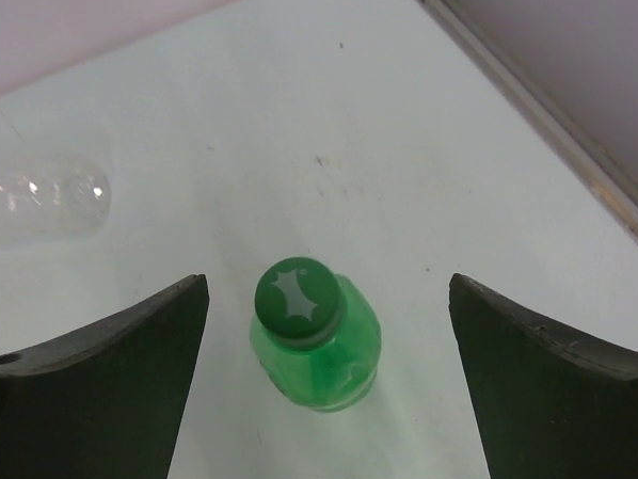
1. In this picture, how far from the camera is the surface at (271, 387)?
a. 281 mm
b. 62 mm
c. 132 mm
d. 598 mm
a
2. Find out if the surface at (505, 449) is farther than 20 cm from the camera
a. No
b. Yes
a
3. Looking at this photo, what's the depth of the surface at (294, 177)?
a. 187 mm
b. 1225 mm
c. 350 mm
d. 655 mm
c
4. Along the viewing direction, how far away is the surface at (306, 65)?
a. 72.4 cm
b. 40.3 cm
b
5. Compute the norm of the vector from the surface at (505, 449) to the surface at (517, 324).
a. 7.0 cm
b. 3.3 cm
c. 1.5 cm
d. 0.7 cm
b
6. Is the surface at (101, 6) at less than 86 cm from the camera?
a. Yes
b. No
a
